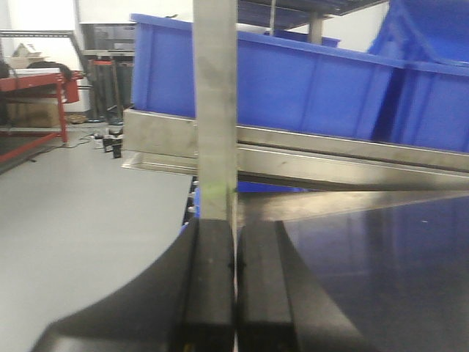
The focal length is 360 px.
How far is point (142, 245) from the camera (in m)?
1.904
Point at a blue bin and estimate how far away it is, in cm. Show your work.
Pixel: (432, 114)
Opposite edges: (429, 146), (439, 64)
Apparent span = √((439 - 429)² + (146 - 64)²) = 83 px
Actual span ≈ 15.0 cm
Depth = focal length × actual span / apparent span = 360 × 15.0 / 83 = 65.1 cm
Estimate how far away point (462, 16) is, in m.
0.923
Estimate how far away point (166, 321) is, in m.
0.064
